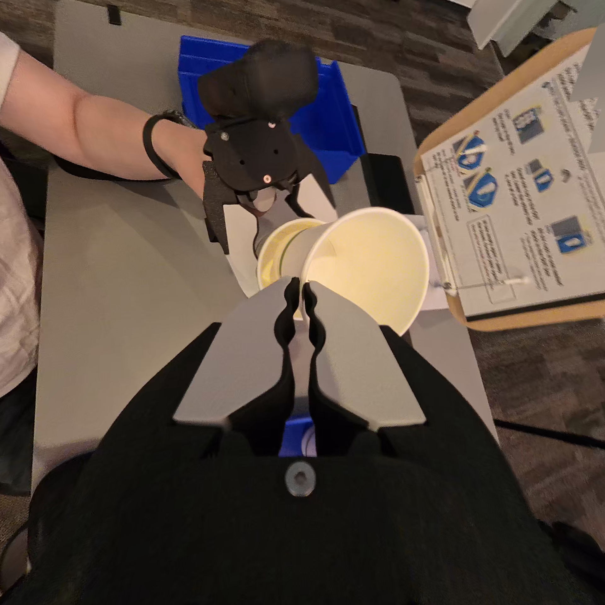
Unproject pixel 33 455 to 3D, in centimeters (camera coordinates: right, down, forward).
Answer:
(-33.6, 19.1, 31.7)

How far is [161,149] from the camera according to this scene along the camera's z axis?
0.26 meters

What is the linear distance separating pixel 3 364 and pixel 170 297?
9.23 inches

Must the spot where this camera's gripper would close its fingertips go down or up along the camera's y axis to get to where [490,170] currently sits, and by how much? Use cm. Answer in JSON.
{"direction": "up", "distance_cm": 18.1}

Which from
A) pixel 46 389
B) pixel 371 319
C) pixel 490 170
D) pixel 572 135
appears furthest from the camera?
pixel 490 170

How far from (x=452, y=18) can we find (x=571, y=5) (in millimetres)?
1188

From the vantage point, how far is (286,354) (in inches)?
3.22

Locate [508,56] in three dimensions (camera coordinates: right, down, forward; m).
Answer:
(2.052, -2.454, 2.530)

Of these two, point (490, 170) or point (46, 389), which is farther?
point (490, 170)

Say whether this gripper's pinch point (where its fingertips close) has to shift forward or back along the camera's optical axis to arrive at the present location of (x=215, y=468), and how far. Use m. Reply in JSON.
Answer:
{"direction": "back", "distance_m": 0.093}

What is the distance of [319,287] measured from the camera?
0.381 ft

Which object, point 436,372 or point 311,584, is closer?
point 311,584

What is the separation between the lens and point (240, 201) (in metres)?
0.25

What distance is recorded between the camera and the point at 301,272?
139 millimetres

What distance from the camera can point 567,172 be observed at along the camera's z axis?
306 millimetres

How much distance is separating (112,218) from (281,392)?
47.7 cm

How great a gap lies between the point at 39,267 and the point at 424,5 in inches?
139.24

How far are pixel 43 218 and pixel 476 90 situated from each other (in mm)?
3099

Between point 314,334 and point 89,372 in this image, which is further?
point 89,372

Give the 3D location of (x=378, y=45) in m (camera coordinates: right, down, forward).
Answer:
(0.579, -1.948, 1.924)

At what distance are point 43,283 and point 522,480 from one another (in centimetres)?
207.4

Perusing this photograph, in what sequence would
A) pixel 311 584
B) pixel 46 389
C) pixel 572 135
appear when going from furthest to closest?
pixel 46 389
pixel 572 135
pixel 311 584

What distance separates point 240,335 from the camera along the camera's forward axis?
0.290 ft

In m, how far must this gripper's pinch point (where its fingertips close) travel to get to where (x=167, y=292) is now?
0.34

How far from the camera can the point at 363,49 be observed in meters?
1.86

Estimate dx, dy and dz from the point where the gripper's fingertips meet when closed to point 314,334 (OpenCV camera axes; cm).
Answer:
(0.5, 2.3, -4.1)

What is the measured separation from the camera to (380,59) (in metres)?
1.89
